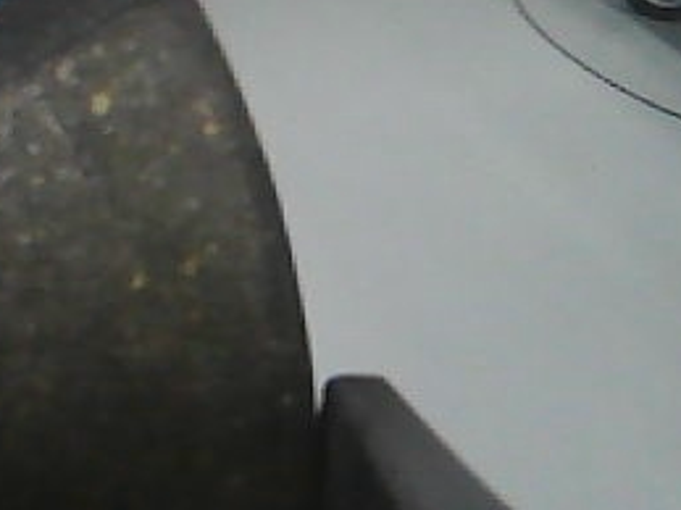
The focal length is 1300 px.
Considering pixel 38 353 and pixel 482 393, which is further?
pixel 482 393

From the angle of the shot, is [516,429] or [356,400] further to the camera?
[516,429]

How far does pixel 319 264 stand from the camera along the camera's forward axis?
1.854m

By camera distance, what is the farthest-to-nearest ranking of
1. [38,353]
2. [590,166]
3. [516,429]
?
[590,166] → [516,429] → [38,353]

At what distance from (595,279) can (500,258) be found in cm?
14.0

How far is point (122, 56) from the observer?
0.118m

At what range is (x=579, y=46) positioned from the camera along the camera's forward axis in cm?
260.2

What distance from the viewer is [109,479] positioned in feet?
0.368

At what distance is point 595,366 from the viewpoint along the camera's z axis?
72.50 inches

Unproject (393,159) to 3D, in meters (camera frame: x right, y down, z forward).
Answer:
(0.084, -0.155, 2.125)

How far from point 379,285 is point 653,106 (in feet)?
2.816

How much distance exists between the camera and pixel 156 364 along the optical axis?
0.368 feet

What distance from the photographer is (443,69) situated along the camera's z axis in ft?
7.887

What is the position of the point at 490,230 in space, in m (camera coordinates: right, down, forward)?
(0.224, -0.040, 2.035)

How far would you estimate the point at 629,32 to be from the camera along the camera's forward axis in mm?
2695

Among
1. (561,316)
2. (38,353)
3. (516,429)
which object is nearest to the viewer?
(38,353)

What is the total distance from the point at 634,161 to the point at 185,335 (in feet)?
7.378

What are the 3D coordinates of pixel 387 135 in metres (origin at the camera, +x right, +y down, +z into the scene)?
(0.078, -0.199, 2.182)

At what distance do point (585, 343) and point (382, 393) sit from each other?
179.1 centimetres

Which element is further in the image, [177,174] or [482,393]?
[482,393]

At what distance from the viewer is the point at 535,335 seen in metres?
1.861

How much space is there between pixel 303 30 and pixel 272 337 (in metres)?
2.327
